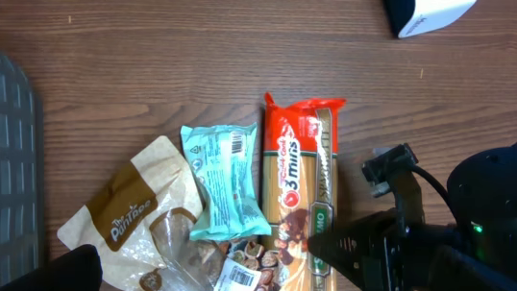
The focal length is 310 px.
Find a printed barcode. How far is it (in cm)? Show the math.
Position in the image: (238, 276)
Opposite edges: (231, 272), (251, 282)
Apparent size = sqrt((251 - 231)^2 + (282 - 272)^2) = 22 px
True size: about 2.3 cm
Depth = focal length * true size / apparent size = 310 * 2.3 / 22 = 32.4 cm
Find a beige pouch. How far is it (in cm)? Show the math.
Position in the image: (135, 220)
Opposite edges: (107, 183), (211, 288)
Apparent size = sqrt((211 - 107)^2 + (288 - 183)^2) = 148 px
True size: about 15.5 cm
Depth = focal length * true size / apparent size = 310 * 15.5 / 148 = 32.5 cm
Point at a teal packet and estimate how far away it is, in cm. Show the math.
Position in the image: (217, 146)
Opposite edges: (220, 125), (231, 238)
Apparent size = sqrt((231 - 220)^2 + (238 - 125)^2) = 114 px
True size: about 12.4 cm
Depth = focal length * true size / apparent size = 310 * 12.4 / 114 = 33.7 cm
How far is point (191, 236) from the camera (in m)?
0.318
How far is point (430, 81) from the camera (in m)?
0.409
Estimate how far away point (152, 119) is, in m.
0.351
